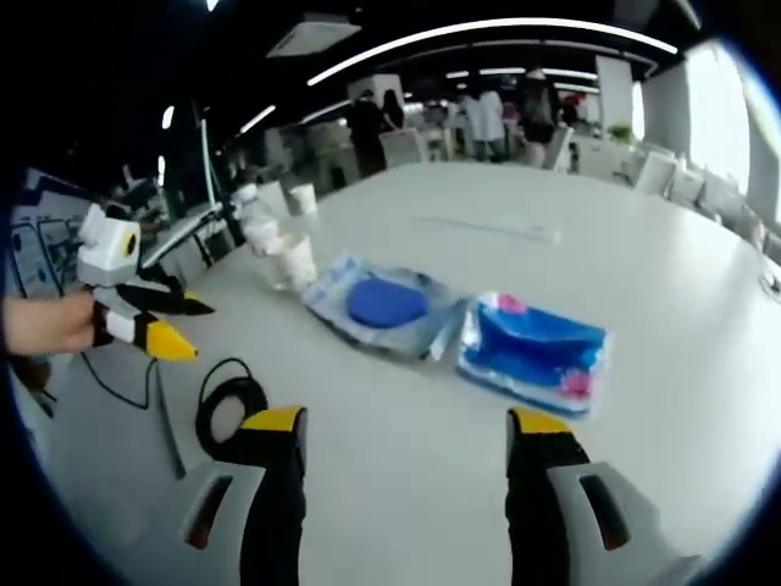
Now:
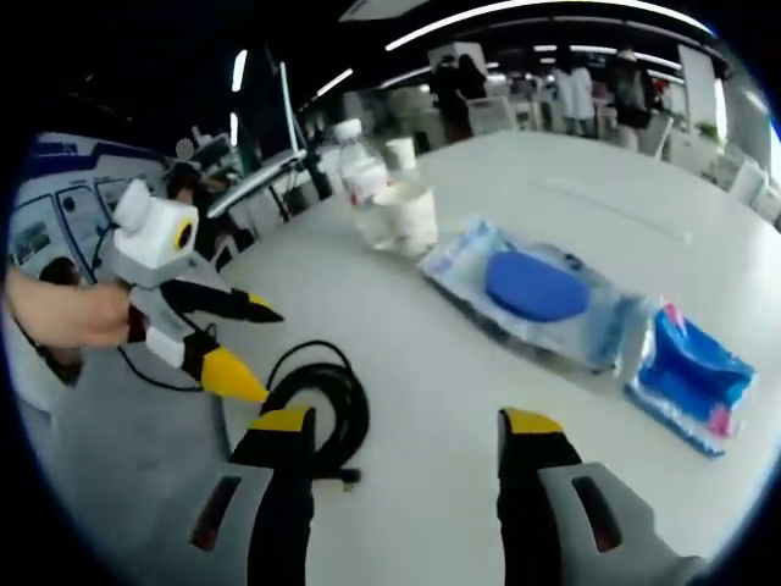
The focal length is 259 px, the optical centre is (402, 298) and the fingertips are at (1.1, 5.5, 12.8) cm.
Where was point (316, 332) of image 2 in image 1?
[231, 352]
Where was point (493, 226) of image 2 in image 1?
[359, 261]
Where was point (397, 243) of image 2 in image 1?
[287, 283]
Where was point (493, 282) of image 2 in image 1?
[352, 305]
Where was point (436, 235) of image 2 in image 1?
[315, 273]
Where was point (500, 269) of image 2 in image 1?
[359, 294]
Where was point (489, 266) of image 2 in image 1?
[351, 293]
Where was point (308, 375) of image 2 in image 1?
[229, 387]
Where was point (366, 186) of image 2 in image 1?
[263, 238]
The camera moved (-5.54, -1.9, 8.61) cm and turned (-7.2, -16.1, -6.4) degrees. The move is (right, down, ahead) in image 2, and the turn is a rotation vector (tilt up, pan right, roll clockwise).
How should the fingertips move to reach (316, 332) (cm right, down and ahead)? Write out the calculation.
In image 1: (231, 352)
Lens distortion: too large to triangulate
Depth by eye ≈ 26.2 cm
Right of the camera ≈ -9.1 cm
Down from the camera ≈ 3.7 cm
From the fingertips = (right, down, depth) − fingertips = (-9.1, 3.7, 26.2) − (1.1, 5.5, 12.8) = (-10.2, -1.8, 13.4) cm
Is that point where the fingertips would close? no
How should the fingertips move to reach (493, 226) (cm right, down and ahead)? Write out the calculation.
In image 1: (359, 261)
Lens distortion: too large to triangulate
Depth by eye ≈ 28.1 cm
Right of the camera ≈ 10.6 cm
Down from the camera ≈ -8.4 cm
From the fingertips = (right, down, depth) − fingertips = (10.6, -8.4, 28.1) − (1.1, 5.5, 12.8) = (9.5, -13.9, 15.3) cm
Is that point where the fingertips would close? no
